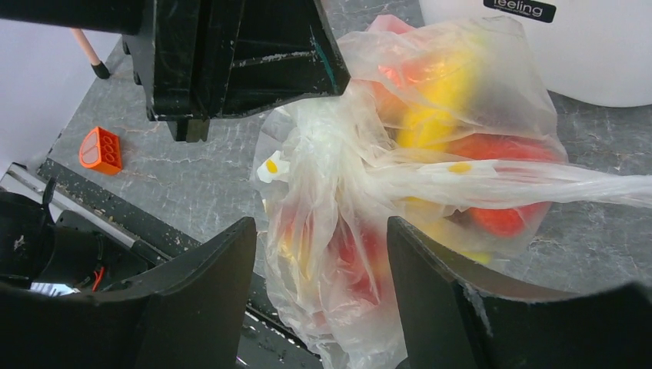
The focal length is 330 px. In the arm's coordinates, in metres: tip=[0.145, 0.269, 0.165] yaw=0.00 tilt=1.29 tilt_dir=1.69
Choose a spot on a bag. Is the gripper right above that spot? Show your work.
Bag: pixel (346, 254)
Spot straight below the gripper: (343, 237)
Offset right in the picture ≈ -0.001 m
Offset up in the picture ≈ -0.008 m
Picture right, in the arm's axes = (cos(yaw), sin(yaw)) = (cos(0.00), sin(0.00)) = (1.000, 0.000)
Picture up, in the arm's axes = (-sin(yaw), cos(yaw)) = (0.000, 1.000)
Move = offset right × picture right + offset up × picture up = -0.001 × (1.000, 0.000) + (-0.008) × (0.000, 1.000) = (-0.001, -0.008) m
Target = tip + move = (0.145, 0.269) + (-0.001, -0.008) = (0.144, 0.261) m
Distance to move = √((-0.001)² + (-0.008)²) = 0.008 m
Lined up (within 0.02 m)? 0.008 < 0.02, so yes
